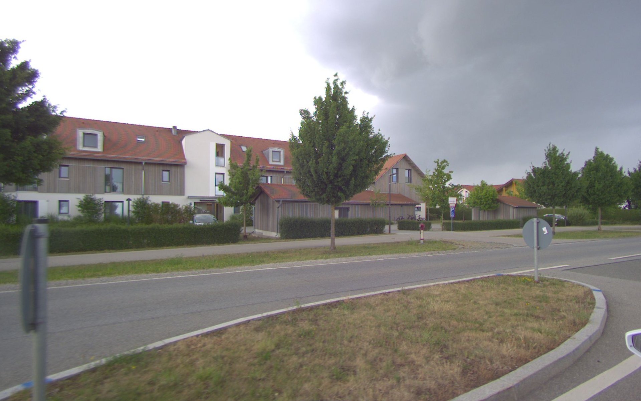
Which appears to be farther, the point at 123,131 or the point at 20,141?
the point at 123,131

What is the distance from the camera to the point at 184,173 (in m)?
31.9

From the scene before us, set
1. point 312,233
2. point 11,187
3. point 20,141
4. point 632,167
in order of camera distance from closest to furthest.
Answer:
point 20,141 → point 312,233 → point 11,187 → point 632,167

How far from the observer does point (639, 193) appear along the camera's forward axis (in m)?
32.9

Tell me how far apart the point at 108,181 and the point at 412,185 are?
40.7 meters

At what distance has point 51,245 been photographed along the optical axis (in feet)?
47.8

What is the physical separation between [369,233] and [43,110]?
16.4m

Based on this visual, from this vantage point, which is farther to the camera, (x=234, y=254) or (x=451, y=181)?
(x=451, y=181)

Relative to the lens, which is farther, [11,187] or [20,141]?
[11,187]

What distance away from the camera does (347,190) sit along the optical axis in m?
14.0

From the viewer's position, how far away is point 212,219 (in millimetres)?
18020

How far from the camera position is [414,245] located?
1492cm

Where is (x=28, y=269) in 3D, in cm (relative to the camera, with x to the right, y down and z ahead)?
(-868, 188, 969)

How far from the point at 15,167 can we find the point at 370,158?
36.6ft

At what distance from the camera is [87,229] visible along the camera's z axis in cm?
1504

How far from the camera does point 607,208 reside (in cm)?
4160

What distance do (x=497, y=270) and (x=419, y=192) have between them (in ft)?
156

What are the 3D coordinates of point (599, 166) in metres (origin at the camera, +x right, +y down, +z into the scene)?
(22.89, -2.92, 27.26)

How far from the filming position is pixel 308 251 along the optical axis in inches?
489

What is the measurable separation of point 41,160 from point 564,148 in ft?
95.8

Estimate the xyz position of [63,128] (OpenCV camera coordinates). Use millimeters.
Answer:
(-22962, -6357, 29081)

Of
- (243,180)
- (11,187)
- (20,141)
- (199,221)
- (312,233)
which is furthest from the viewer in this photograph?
(11,187)

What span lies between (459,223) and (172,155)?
26.6 m
